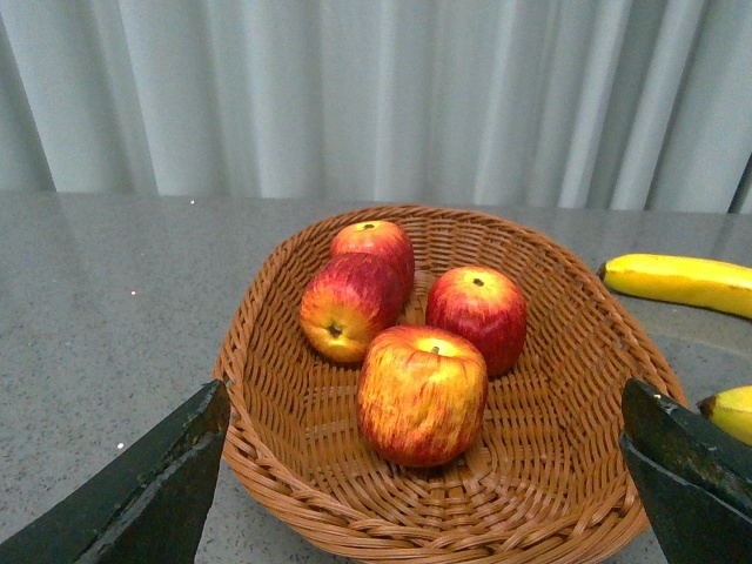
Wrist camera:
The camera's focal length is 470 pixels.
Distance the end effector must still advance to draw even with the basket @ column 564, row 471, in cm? 9.0 cm
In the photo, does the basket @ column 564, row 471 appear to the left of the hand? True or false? False
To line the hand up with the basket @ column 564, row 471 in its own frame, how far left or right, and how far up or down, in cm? Right: 9.3 cm and down: 14.0 cm
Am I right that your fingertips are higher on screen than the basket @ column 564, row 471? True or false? True
